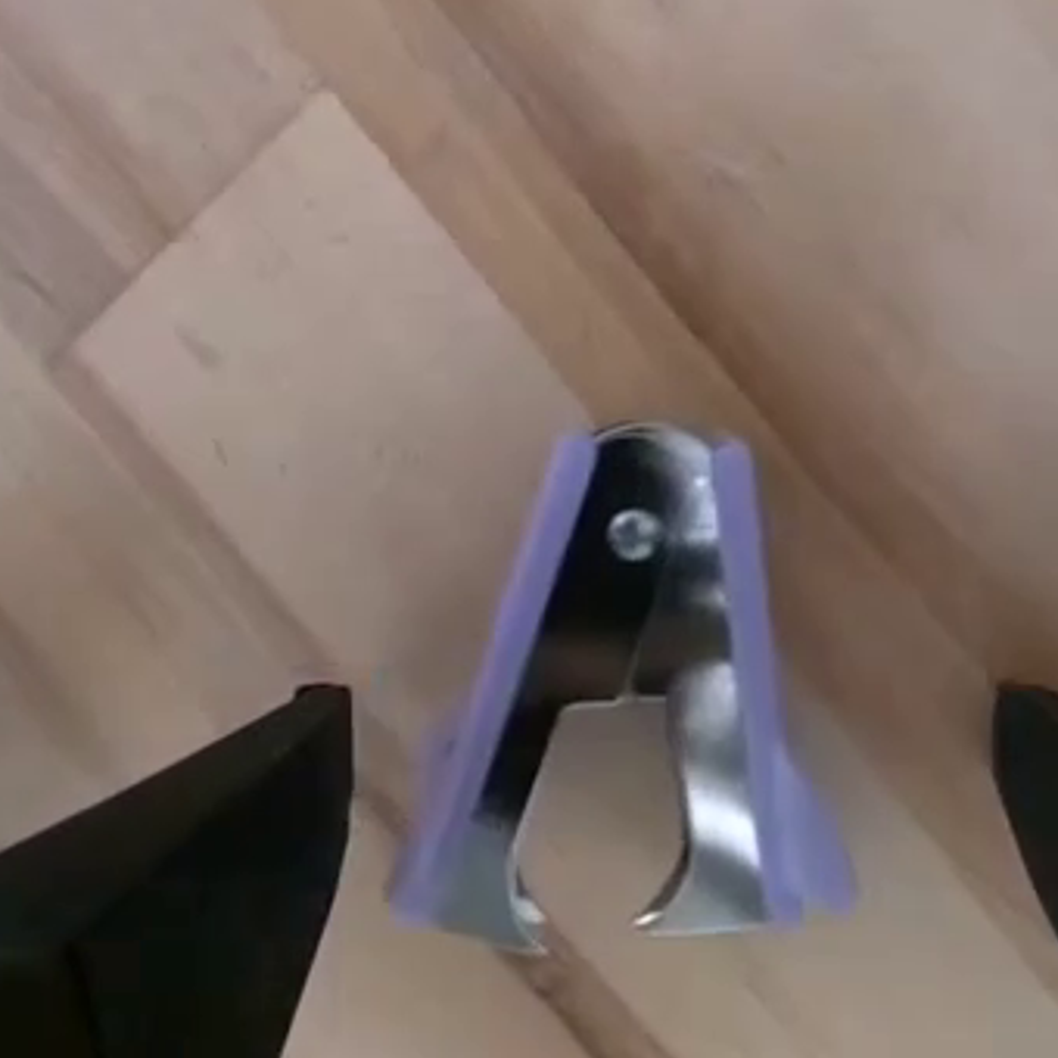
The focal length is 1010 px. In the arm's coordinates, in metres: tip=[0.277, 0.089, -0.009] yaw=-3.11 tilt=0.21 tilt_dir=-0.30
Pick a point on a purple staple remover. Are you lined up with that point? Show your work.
Purple staple remover: at (633, 611)
Going straight down, the gripper lands at: (689, 738)
Error right in the image ~ -0.005 m
Error up in the image ~ 0.016 m
Image right, in the arm's axes = (cos(yaw), sin(yaw)) = (cos(-3.11), sin(-3.11)) = (-1.000, -0.032)
Image up, in the arm's axes = (-sin(yaw), cos(yaw)) = (0.032, -1.000)
Move = error right * image right + error up * image up = -0.005 * (-1.000, -0.032) + 0.016 * (0.032, -1.000) = (0.006, -0.016) m
Target = tip + move = (0.277, 0.089) + (0.006, -0.016) = (0.283, 0.073) m
Length of the move = sqrt(0.006**2 + (-0.016)**2) = 0.017 m
Lined up (within 0.02 m)? 0.017 < 0.02, so yes
